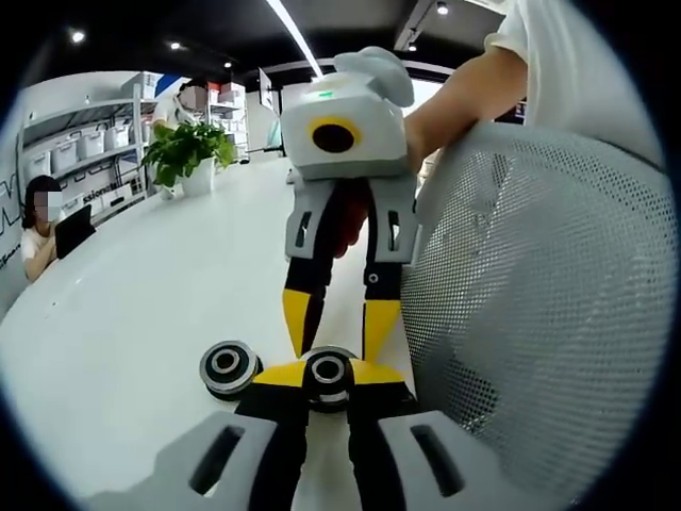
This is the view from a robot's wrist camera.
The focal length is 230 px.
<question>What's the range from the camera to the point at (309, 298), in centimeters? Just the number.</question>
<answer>14.3</answer>
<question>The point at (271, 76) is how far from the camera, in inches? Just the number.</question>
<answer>161.7</answer>
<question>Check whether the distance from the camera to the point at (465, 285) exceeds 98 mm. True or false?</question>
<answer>True</answer>
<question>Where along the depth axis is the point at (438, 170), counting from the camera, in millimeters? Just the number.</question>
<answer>231</answer>
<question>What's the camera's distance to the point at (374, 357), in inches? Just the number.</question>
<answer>5.1</answer>
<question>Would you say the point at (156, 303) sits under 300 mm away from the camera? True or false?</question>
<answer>True</answer>
